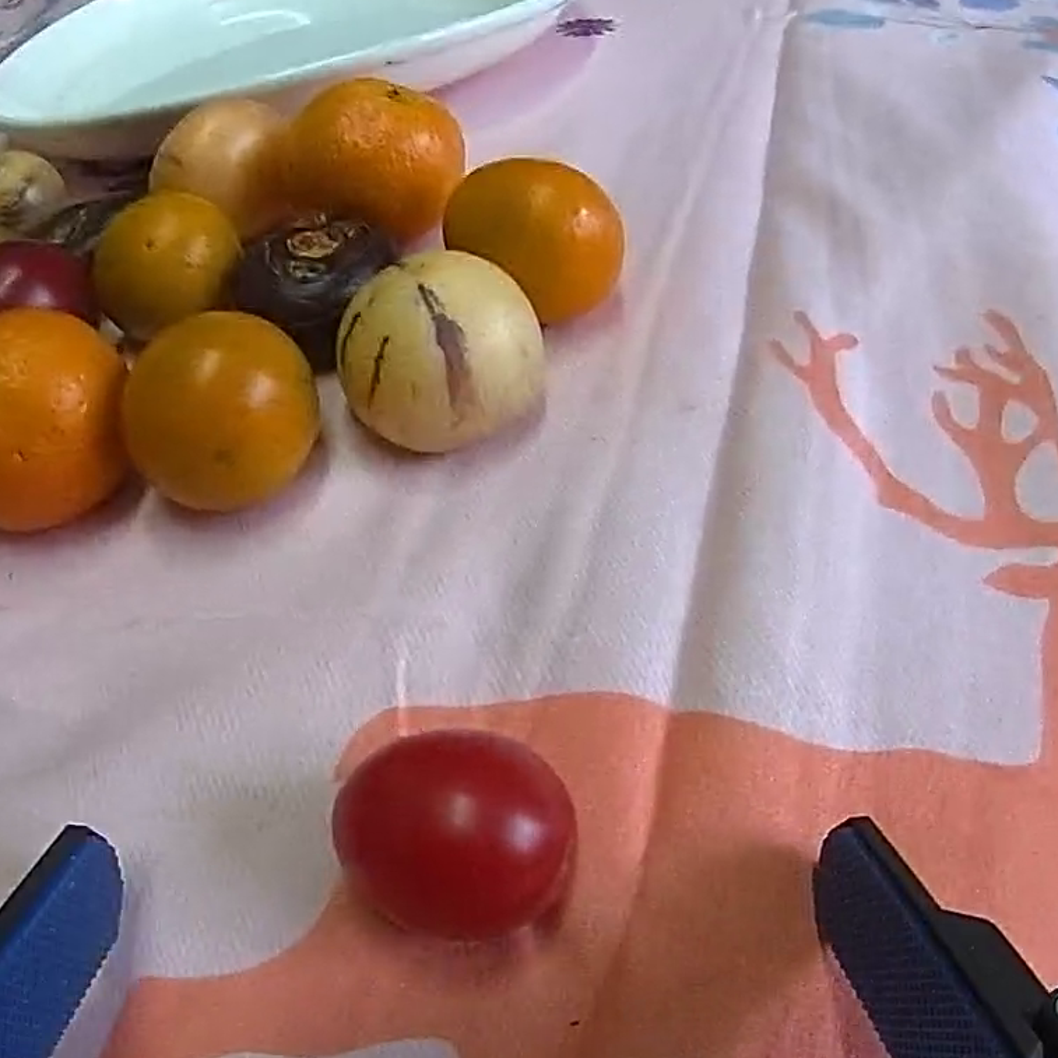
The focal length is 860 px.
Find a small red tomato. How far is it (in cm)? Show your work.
Pixel: (454, 830)
Edges: (333, 835), (575, 835)
Span in pixels = 575 - 333 = 242 px
Real span ≈ 3.0 cm
Depth = focal length · real span / span in pixels = 860 · 3.0 / 242 = 10.7 cm
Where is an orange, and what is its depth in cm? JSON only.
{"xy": [20, 426], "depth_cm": 14.1}
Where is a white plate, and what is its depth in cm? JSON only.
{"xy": [424, 4], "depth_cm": 32.0}
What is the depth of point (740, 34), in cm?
28.2
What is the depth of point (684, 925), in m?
0.109
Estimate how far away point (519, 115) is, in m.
0.249
